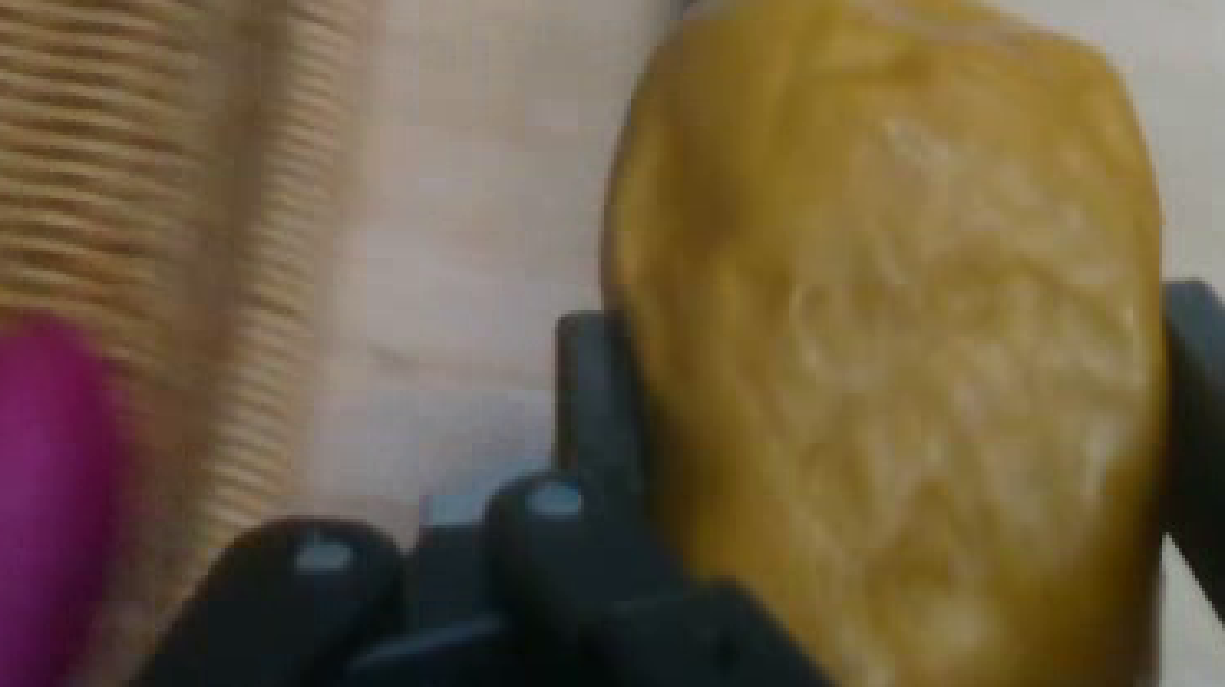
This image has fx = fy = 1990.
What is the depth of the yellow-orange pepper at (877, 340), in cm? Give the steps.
Real span ≈ 4.4 cm
Edges: (634, 350), (1162, 330)
Apparent span = sqrt((1162 - 634)^2 + (350 - 330)^2) = 528 px
Distance from the camera = focal length * real span / apparent span = 1990 * 4.4 / 528 = 16.6 cm
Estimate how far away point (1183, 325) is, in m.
0.169
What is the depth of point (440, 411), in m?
0.348
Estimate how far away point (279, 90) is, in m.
0.313
